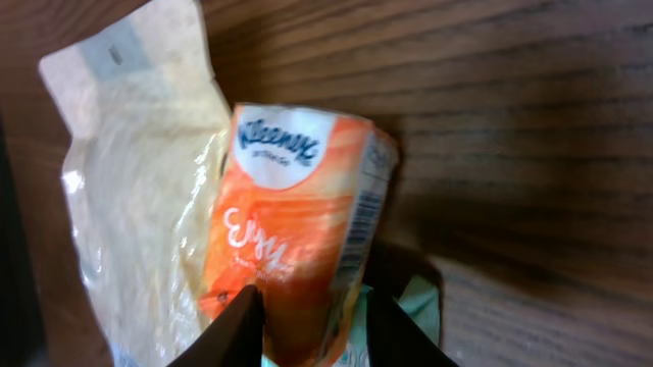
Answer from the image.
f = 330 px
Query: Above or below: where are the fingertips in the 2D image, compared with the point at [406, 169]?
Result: below
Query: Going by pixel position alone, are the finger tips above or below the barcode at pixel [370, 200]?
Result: below
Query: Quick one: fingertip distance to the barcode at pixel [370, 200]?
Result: approximately 3 centimeters
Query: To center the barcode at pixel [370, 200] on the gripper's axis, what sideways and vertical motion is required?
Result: right: 1 centimeter / up: 3 centimeters
